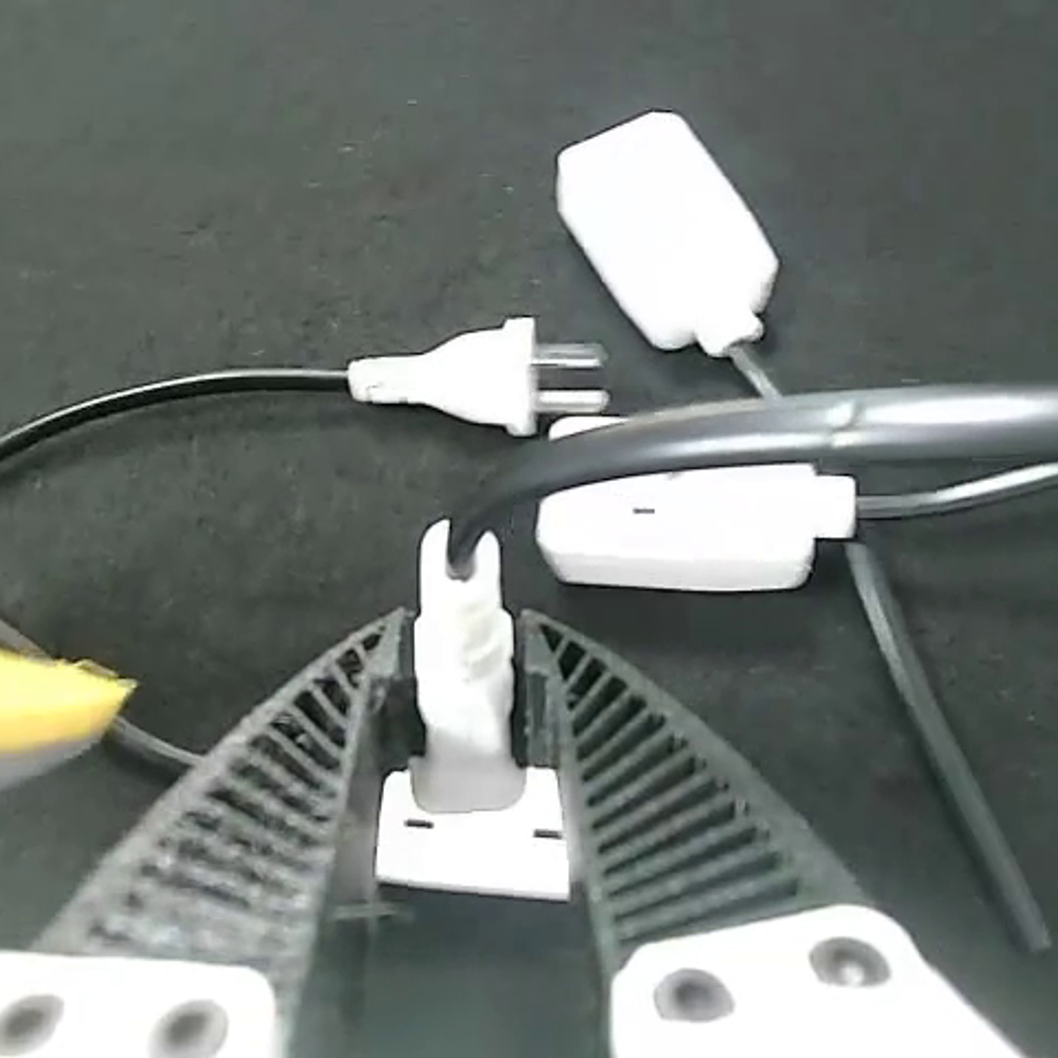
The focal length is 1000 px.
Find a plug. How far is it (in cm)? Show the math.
Position in the image: (461, 688)
Edges: (415, 669), (514, 662)
Size in pixels = √((514 − 415)² + (669 − 662)²) = 99 px
True size ≈ 1.2 cm
Distance = focal length × true size / size in pixels = 1000 × 1.2 / 99 = 12.1 cm
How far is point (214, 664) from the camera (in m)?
0.205
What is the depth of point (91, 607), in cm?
21.5
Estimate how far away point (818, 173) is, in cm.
25.0
